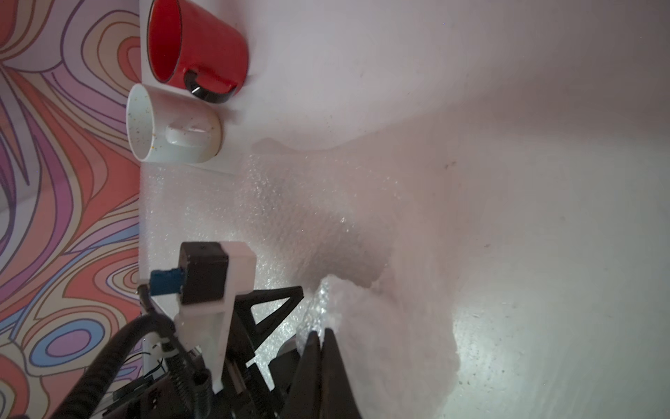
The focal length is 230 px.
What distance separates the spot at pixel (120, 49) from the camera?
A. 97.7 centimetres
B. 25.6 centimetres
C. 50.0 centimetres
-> C.
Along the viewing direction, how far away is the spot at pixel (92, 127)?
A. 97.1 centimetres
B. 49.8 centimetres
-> B.
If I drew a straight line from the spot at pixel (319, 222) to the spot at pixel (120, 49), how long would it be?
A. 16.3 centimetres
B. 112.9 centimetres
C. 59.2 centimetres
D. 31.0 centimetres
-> C.
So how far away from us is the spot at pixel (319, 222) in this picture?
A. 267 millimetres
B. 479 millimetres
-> A.
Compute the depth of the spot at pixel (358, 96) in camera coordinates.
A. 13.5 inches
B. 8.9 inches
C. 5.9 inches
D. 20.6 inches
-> B.
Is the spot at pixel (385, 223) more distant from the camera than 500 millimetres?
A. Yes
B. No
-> B.
